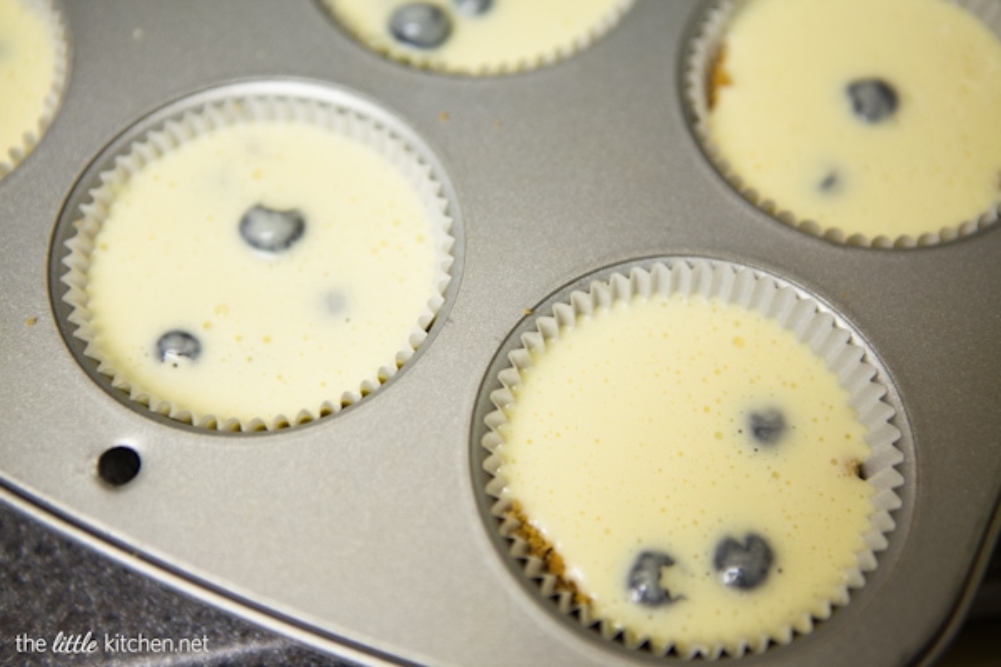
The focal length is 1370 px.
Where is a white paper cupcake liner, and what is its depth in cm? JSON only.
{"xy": [749, 299], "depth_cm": 22.8}
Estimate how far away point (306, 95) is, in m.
0.245
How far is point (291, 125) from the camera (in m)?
0.247
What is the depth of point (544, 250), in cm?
22.7
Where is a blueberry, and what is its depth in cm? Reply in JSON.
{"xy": [272, 227], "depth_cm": 23.7}
